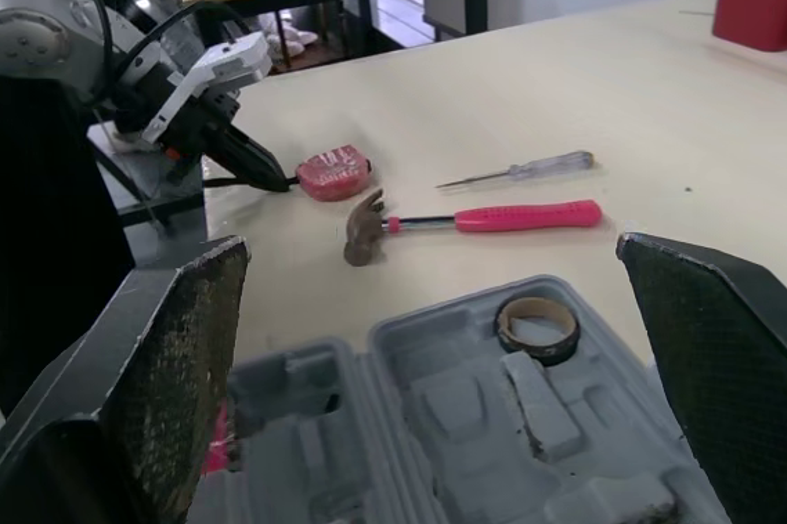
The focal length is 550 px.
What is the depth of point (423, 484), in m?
0.220
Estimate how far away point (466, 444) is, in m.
0.245
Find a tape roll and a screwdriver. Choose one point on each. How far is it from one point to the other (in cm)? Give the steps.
Tape roll: pixel (549, 354), depth ≈ 27.3 cm
Screwdriver: pixel (577, 161), depth ≈ 42.9 cm
Difference across the image ≈ 13.4 cm
Depth difference = 42.9 - 27.3 = 15.6 cm
Distance = sqrt(difference across the image^2 + depth difference^2) = sqrt(13.4^2 + 15.6^2) = 20.6 cm
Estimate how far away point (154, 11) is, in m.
0.490
